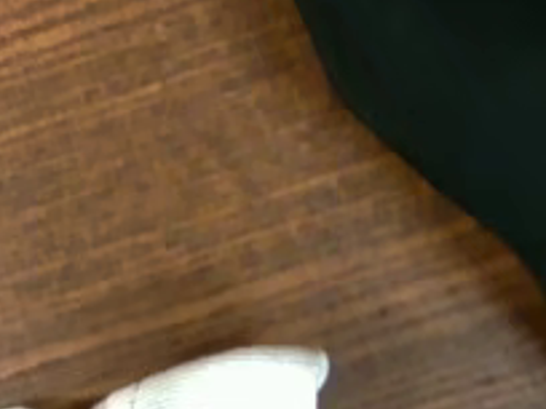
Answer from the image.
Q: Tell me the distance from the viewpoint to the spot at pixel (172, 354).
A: Judging by eye, the spot at pixel (172, 354) is 101 mm from the camera.
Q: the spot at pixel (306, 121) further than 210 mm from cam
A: no
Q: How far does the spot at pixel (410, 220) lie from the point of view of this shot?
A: Along the camera's viewing axis, the spot at pixel (410, 220) is 105 mm out.
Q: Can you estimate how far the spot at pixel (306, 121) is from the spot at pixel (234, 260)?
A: The spot at pixel (234, 260) and the spot at pixel (306, 121) sit about 18 mm from each other.
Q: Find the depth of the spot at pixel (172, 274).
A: From the viewpoint of this photo, the spot at pixel (172, 274) is 101 mm away.
